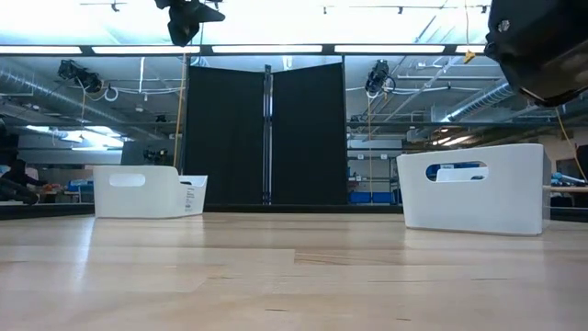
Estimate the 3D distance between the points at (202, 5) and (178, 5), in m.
0.038
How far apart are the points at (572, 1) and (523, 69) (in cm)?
7.7
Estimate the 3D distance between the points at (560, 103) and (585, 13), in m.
0.110
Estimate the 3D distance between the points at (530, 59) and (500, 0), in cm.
3.1
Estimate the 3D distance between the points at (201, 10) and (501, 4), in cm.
45.1
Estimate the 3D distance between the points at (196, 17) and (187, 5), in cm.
3.6
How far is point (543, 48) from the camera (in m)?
0.136
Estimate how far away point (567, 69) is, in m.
0.143
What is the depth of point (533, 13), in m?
0.125
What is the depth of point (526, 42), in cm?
13.4
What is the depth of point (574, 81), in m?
0.152
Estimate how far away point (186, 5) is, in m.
0.489
